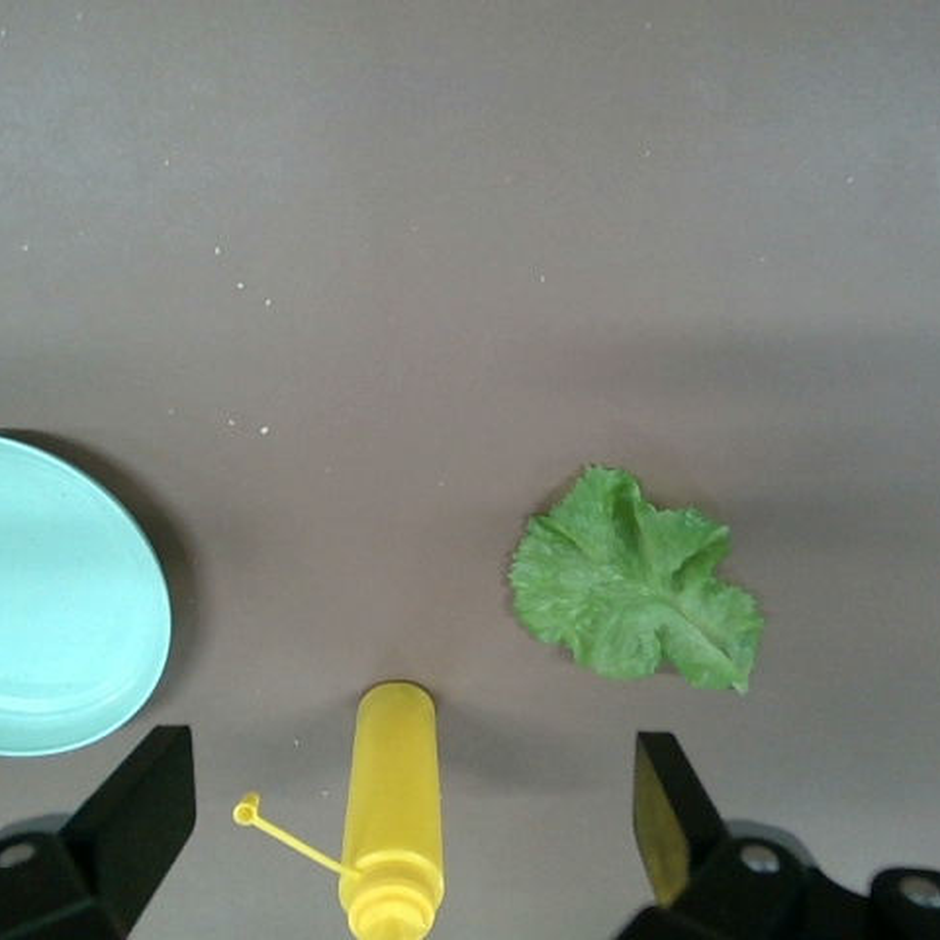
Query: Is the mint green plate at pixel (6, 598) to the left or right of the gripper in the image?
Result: left
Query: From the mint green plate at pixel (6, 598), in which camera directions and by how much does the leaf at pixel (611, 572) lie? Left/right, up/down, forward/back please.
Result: right by 13.8 inches, up by 0.6 inches, back by 0.3 inches
